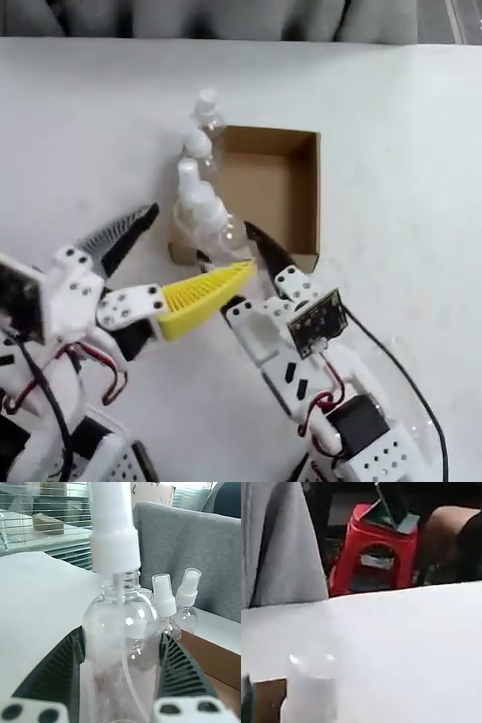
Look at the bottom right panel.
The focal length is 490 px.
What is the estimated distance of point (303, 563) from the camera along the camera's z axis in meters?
0.616

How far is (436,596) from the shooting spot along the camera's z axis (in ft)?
2.155

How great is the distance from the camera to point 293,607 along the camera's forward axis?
1.881 ft

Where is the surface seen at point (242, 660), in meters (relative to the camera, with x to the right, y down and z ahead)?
(-0.118, 0.058, 0.478)

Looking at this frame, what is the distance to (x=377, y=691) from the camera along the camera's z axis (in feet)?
1.580

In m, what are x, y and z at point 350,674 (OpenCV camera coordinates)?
(-0.012, 0.072, 0.493)

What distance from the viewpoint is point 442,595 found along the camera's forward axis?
2.170 feet

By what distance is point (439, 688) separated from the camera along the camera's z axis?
504mm

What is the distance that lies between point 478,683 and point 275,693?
21.9cm

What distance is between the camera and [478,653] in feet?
1.859

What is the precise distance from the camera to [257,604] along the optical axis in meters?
0.588

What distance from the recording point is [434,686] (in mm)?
506

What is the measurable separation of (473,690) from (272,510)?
0.978ft

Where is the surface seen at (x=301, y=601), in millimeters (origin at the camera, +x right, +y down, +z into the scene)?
(-74, 0, 604)

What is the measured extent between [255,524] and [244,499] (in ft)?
0.125
